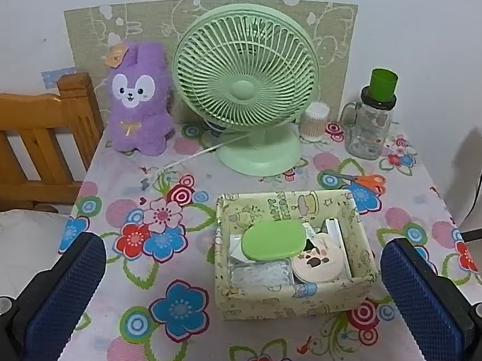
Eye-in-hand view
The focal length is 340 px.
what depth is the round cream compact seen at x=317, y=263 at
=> Approximately 42.2 cm.
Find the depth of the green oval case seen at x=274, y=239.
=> Approximately 46.0 cm.
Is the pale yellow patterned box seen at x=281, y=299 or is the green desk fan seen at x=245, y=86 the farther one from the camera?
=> The green desk fan.
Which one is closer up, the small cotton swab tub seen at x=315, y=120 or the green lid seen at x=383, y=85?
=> The green lid.
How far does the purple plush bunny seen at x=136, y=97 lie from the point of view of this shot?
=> Approximately 61.6 cm.
